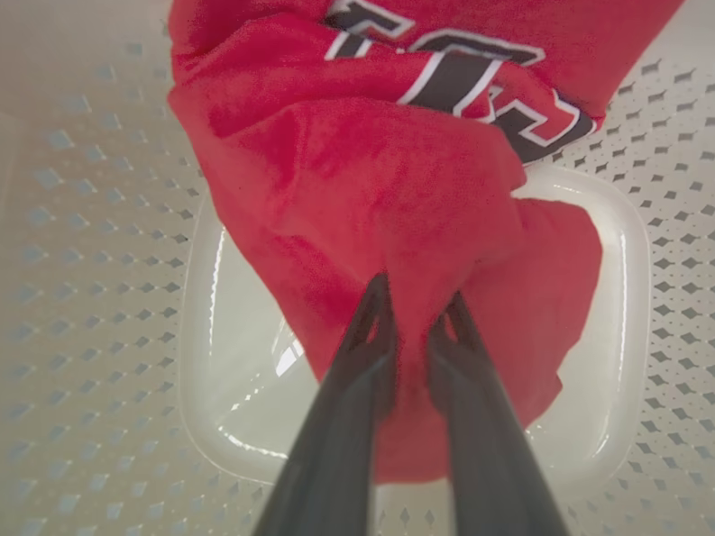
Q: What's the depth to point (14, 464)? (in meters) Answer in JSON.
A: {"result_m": 0.158}
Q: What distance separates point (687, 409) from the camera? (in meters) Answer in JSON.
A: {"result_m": 0.204}
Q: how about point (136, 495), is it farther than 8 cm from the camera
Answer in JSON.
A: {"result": true}
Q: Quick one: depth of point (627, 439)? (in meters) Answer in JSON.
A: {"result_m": 0.238}
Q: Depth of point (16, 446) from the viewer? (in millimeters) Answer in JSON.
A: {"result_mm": 160}
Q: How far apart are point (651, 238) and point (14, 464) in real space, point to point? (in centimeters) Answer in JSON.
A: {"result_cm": 29.9}
